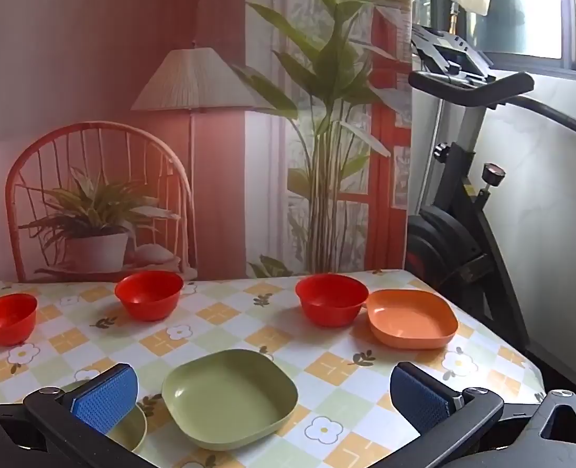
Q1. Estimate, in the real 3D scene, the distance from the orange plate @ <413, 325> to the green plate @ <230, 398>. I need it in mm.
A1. Measured in 3D, the distance from the orange plate @ <413, 325> to the green plate @ <230, 398> is 330 mm.

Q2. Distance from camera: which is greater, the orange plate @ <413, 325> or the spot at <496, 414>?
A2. Of the orange plate @ <413, 325> and the spot at <496, 414>, the more remote from the camera is the orange plate @ <413, 325>.

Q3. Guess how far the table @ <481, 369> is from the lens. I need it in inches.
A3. In camera coordinates, the table @ <481, 369> has a depth of 20.1 in.

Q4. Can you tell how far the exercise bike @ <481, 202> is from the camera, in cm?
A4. Seen from the camera, the exercise bike @ <481, 202> lies at a depth of 85.2 cm.

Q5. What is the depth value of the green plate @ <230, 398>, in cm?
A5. Relative to the camera, the green plate @ <230, 398> sits at a depth of 45.1 cm.

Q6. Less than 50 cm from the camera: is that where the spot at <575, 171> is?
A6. no

